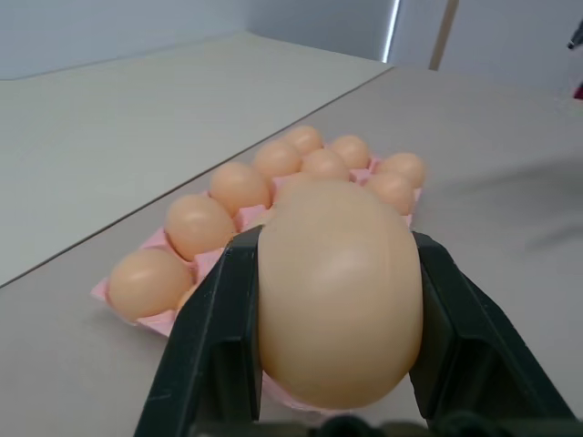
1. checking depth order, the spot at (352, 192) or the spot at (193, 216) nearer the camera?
the spot at (352, 192)
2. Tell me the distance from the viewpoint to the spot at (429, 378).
approx. 6.8 cm
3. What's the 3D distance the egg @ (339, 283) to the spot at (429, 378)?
approx. 2.6 cm
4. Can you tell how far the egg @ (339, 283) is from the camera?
approx. 6.6 cm
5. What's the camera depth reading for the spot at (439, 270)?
approx. 7.4 cm
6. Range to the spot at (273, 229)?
approx. 7.9 cm
